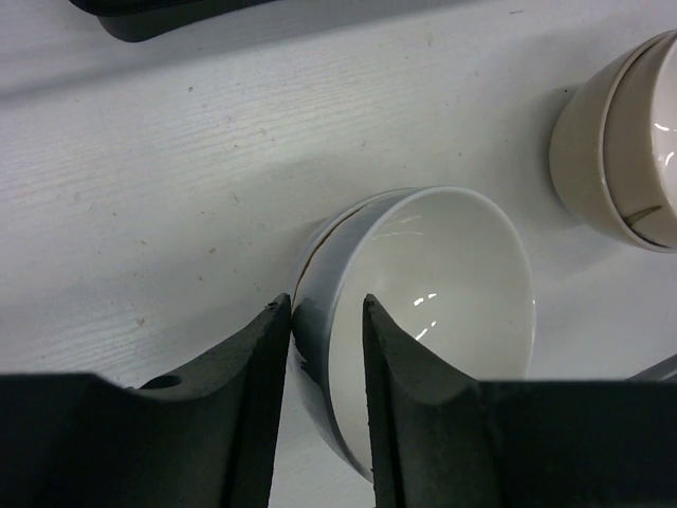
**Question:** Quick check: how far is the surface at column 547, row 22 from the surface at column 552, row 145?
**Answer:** I'd say 7.9 cm.

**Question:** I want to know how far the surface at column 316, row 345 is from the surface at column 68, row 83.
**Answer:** roughly 16.8 cm

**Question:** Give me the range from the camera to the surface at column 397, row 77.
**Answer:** The surface at column 397, row 77 sits about 23.2 cm away.

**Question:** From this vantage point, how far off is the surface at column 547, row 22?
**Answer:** Close to 25.7 cm.

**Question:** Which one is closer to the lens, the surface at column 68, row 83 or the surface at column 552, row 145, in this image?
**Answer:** the surface at column 68, row 83

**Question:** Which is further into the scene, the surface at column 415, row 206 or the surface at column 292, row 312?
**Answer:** That's the surface at column 415, row 206.

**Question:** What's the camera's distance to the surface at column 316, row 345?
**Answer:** The depth is 13.7 cm.

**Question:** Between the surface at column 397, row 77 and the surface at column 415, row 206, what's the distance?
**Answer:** 8.9 cm

